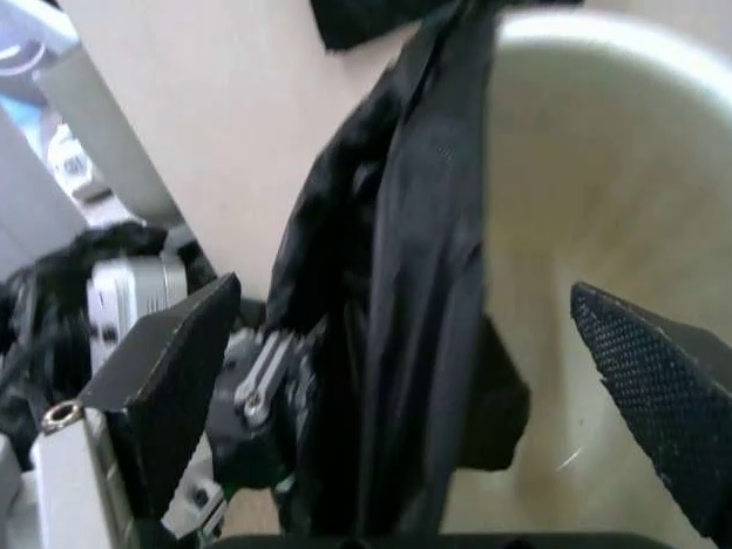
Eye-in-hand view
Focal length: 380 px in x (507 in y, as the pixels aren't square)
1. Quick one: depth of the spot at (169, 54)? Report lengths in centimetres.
Roughly 55.8 centimetres.
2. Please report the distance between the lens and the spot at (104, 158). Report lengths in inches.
Maybe 37.7 inches.
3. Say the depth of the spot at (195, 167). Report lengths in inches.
Its depth is about 26.4 inches.
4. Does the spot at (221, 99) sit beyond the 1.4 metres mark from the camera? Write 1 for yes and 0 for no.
0
